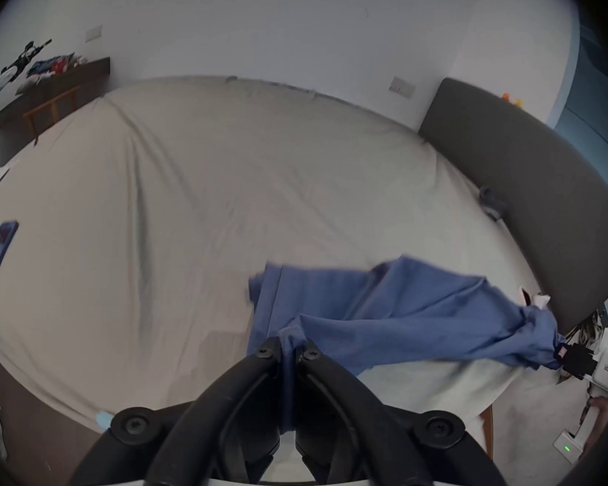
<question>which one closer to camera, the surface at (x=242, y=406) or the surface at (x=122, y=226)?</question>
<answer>surface at (x=242, y=406)</answer>
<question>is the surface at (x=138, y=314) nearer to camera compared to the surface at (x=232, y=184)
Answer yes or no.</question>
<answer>yes</answer>
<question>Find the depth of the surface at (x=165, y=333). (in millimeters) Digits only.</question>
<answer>154</answer>
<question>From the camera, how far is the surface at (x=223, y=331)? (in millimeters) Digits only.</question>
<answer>173</answer>
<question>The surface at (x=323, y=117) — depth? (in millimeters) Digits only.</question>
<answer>707</answer>
